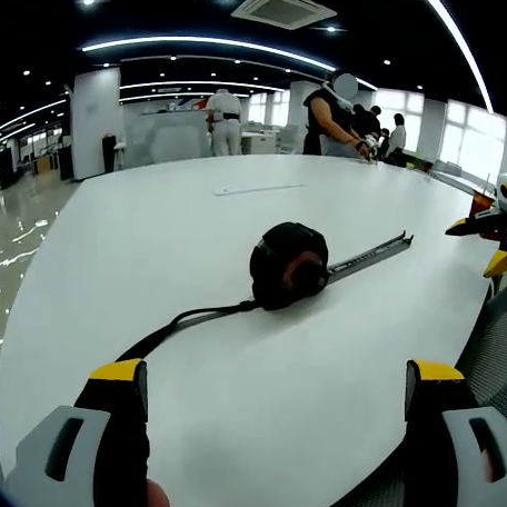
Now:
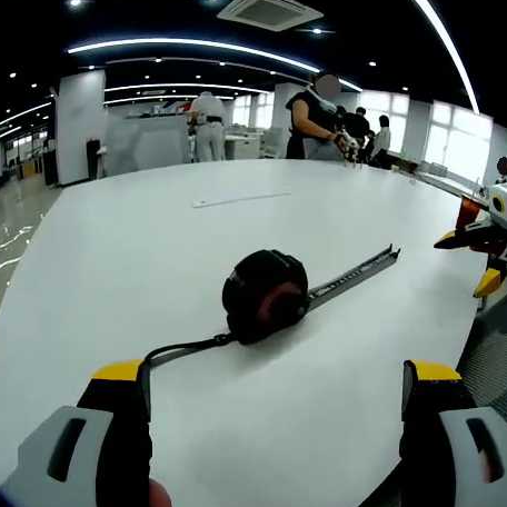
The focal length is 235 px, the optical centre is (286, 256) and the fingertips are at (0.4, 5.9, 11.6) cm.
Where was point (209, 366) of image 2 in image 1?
[232, 331]
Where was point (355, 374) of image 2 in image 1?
[368, 349]
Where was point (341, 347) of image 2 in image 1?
[358, 318]
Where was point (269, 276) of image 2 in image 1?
[294, 246]
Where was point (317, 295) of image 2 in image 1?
[335, 271]
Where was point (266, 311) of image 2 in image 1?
[289, 278]
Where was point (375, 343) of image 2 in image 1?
[389, 316]
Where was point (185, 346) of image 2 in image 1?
[212, 310]
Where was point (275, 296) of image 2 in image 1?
[298, 264]
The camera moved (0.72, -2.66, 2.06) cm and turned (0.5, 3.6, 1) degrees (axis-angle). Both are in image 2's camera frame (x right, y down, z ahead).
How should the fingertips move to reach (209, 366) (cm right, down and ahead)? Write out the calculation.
In image 1: (232, 331)
Lens distortion: too large to triangulate
Depth by eye ≈ 19.4 cm
Right of the camera ≈ -7.2 cm
Down from the camera ≈ 10.3 cm
From the fingertips = (right, down, depth) − fingertips = (-7.2, 10.3, 19.4) − (0.4, 5.9, 11.6) = (-7.6, 4.4, 7.8) cm
If I closed now, would that point be between the fingertips? no
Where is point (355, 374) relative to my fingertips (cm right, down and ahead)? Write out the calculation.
In image 1: (368, 349)
Lens distortion: too large to triangulate
Depth by eye ≈ 20.5 cm
Right of the camera ≈ 6.8 cm
Down from the camera ≈ 11.7 cm
From the fingertips = (right, down, depth) − fingertips = (6.8, 11.7, 20.5) − (0.4, 5.9, 11.6) = (6.4, 5.8, 8.9) cm
If I closed now, would that point be between the fingertips? no
